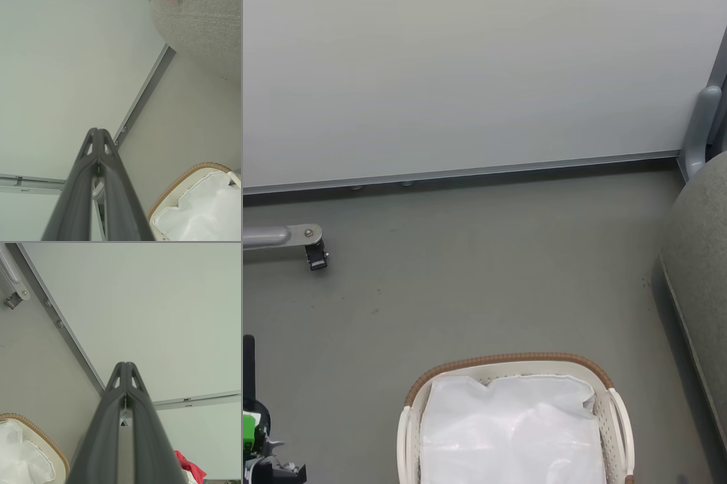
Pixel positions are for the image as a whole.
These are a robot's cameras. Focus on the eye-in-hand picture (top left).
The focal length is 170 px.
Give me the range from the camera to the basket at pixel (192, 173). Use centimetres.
37.9 centimetres
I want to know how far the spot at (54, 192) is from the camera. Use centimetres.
76.7 centimetres
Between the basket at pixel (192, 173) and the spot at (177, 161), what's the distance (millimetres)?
208 millimetres
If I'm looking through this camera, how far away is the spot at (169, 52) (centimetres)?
67.0 centimetres
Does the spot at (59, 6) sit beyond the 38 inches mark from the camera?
no
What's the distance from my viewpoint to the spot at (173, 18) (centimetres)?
27.8 centimetres
